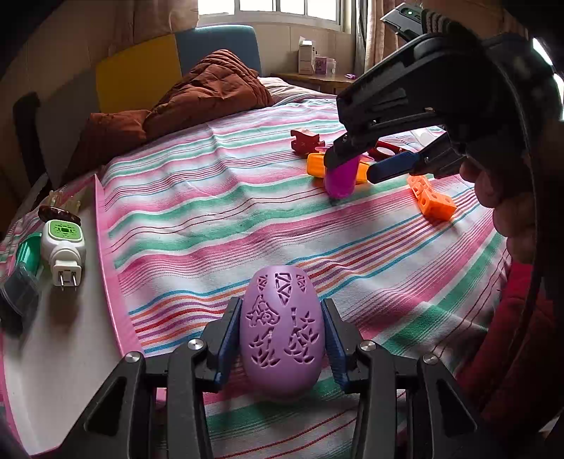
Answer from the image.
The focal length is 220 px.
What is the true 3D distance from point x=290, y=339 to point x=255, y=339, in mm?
Best guess: 16 millimetres.
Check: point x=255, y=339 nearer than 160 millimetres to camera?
yes
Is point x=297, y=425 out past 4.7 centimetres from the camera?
yes
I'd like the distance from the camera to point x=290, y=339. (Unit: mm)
That's 90 millimetres.
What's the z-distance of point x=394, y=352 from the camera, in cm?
Around 11 centimetres.
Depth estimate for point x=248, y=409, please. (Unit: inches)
It's about 3 inches away.
